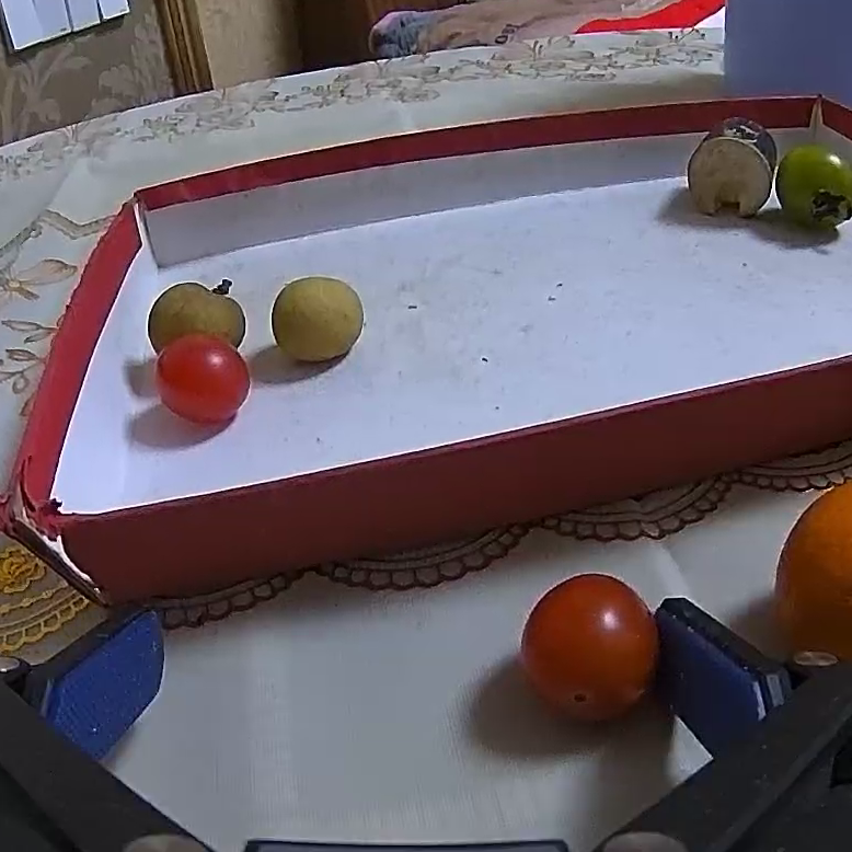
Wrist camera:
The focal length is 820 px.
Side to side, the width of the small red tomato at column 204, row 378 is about 26 millimeters.
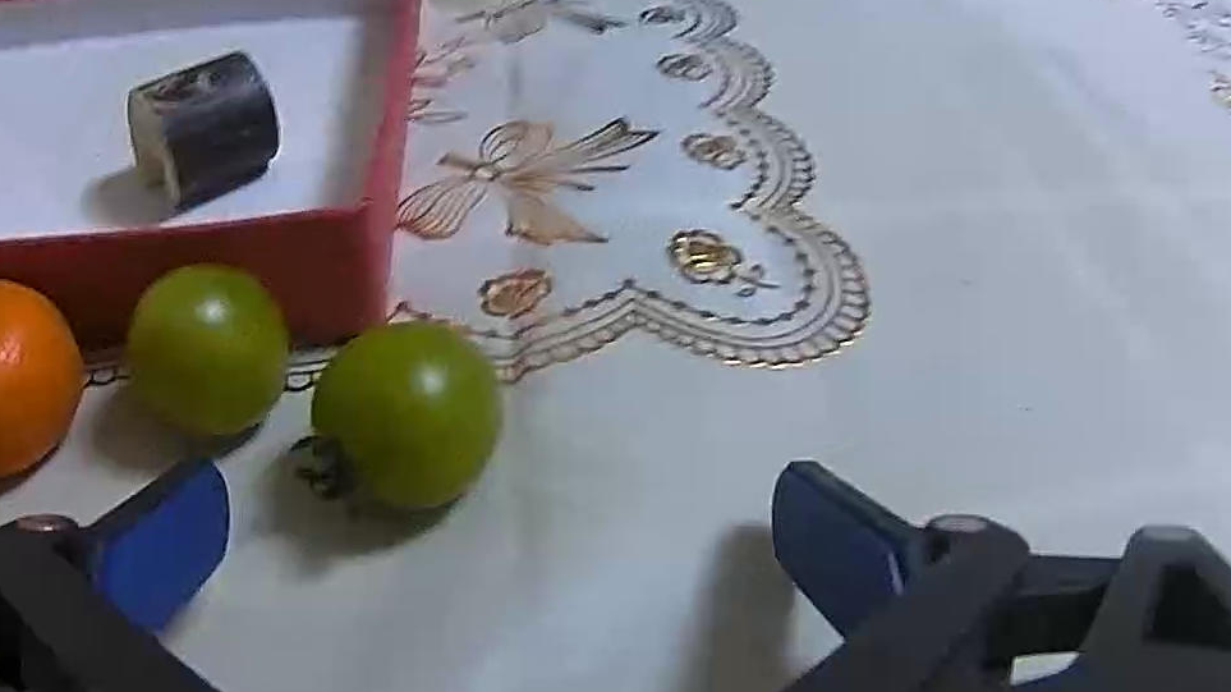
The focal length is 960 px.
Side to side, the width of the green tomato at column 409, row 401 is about 30 millimeters.
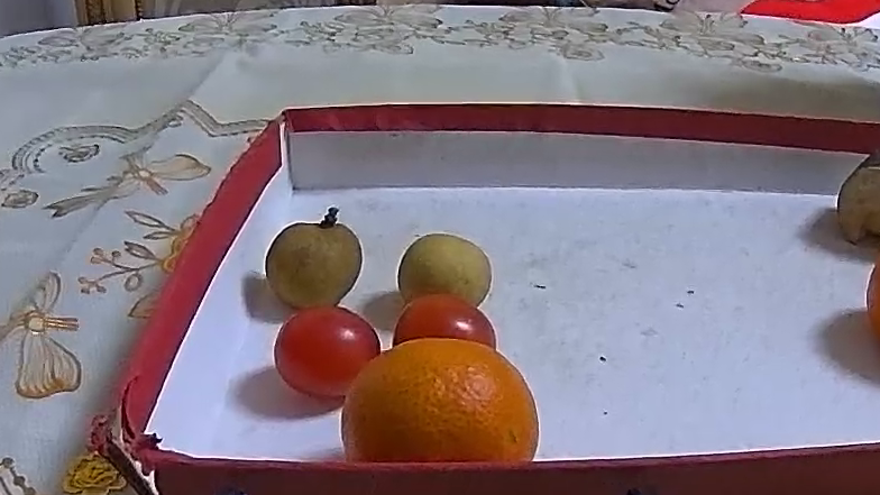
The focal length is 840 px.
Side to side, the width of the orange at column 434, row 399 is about 26 millimeters.
